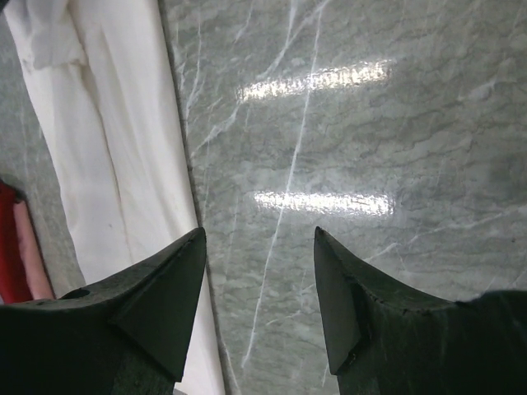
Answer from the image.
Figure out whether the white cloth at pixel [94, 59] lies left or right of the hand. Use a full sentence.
To reach the white cloth at pixel [94, 59], the hand has to go left.
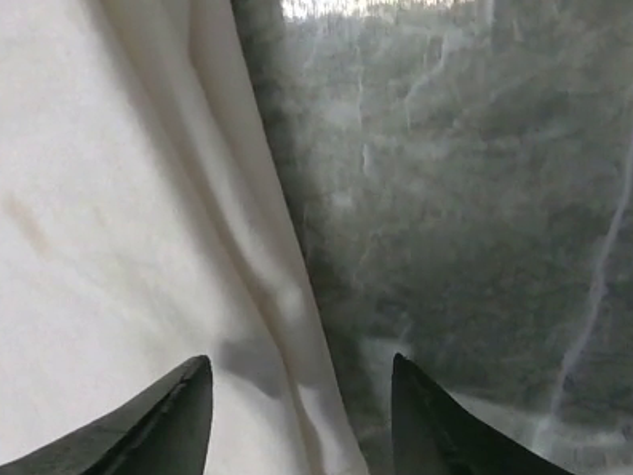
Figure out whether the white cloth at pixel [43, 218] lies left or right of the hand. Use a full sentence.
To reach the white cloth at pixel [43, 218], the hand has to go left.
